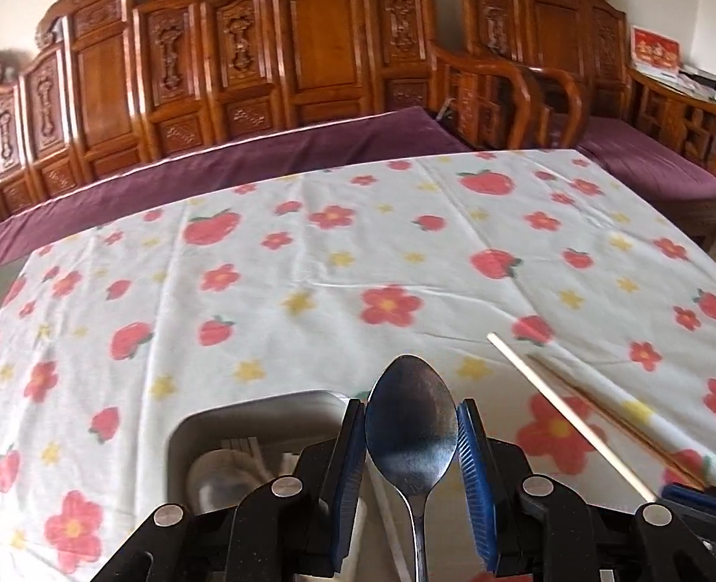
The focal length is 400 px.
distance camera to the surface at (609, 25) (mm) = 1042
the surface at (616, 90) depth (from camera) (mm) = 1164
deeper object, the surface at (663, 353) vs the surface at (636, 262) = surface at (636, 262)
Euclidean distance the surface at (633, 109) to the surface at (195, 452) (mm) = 1688
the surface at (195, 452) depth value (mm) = 226
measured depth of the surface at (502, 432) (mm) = 256
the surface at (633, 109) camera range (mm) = 1153
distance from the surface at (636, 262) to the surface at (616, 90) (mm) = 1267
